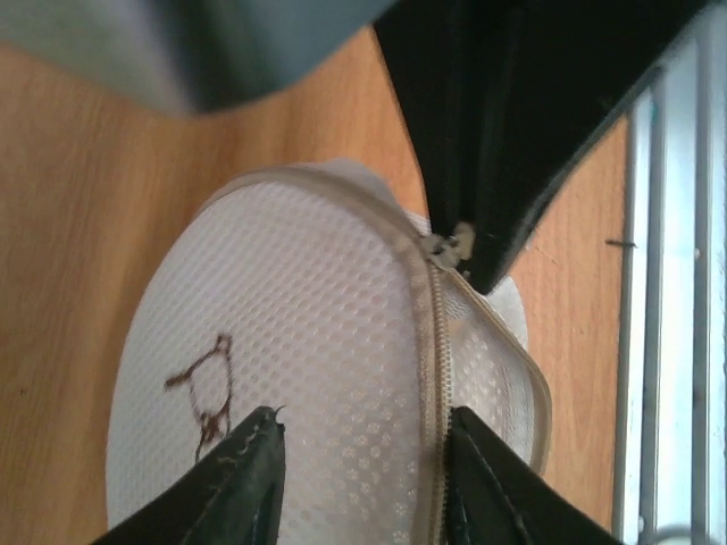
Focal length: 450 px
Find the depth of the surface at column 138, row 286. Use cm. roughly 24.4 centimetres
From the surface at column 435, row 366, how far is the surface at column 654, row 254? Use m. roughly 0.232 metres
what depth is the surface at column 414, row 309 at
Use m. roughly 0.109 metres
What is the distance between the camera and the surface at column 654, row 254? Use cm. roughly 26.6 centimetres
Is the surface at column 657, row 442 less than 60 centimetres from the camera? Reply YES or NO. YES
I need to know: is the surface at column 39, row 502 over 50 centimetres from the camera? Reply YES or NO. NO
